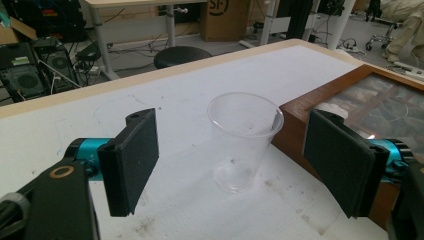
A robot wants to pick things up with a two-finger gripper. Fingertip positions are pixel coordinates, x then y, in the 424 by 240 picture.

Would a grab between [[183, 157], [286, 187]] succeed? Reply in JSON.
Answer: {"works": false, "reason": "slips"}

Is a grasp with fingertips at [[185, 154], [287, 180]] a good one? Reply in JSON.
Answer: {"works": false, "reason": "slips"}

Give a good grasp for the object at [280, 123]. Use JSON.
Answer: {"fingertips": [[198, 125], [286, 143]]}

